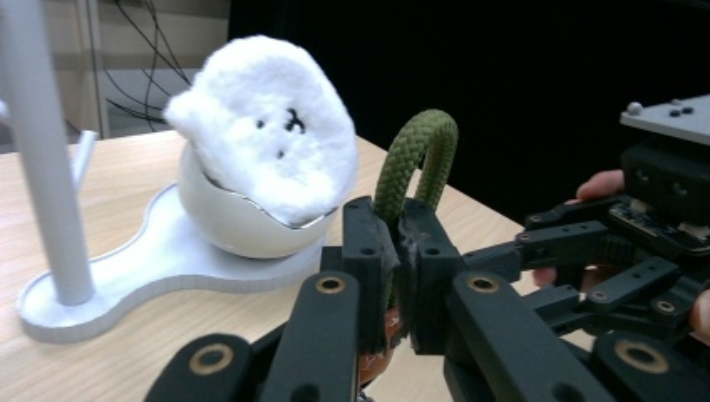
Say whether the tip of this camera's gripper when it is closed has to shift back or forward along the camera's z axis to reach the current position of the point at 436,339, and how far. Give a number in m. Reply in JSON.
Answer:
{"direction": "back", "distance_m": 0.029}

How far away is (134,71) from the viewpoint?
1508mm

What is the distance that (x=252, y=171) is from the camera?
0.261 meters

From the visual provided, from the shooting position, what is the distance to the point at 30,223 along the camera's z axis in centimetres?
29.8

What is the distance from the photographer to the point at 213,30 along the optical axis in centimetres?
167.2

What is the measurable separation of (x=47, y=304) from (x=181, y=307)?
7.9cm

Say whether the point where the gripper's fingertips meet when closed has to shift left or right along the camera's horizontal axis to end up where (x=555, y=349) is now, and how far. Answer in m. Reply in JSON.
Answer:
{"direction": "right", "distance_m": 0.021}

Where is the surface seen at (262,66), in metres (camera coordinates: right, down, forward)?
(-0.069, -0.100, 0.268)

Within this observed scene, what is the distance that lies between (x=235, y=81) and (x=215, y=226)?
105 millimetres

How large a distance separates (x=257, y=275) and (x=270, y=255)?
0.024 metres

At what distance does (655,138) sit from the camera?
0.182 meters

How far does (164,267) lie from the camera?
0.279 m

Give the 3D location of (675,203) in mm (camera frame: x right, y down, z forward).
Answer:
(154, 1, 174)

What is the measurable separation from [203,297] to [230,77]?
16.6cm

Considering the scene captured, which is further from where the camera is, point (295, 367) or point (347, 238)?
point (347, 238)

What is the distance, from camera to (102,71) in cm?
140.2

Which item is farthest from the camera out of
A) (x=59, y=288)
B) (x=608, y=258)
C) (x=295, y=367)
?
(x=59, y=288)

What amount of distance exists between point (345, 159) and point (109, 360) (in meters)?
0.214

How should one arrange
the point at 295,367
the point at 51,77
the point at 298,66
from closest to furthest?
the point at 295,367, the point at 51,77, the point at 298,66

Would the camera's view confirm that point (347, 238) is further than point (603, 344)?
Yes

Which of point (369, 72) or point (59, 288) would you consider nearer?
point (59, 288)

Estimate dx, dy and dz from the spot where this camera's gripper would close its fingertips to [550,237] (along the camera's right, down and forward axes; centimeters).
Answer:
(9.7, 1.2, 8.5)

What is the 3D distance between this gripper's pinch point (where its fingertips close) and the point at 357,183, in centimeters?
39.0

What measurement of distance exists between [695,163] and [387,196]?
157 mm

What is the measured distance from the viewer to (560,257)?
20.2 centimetres

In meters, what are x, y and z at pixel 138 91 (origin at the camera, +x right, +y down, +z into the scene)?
(-0.973, -0.494, 1.620)

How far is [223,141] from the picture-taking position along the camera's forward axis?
24.7 cm
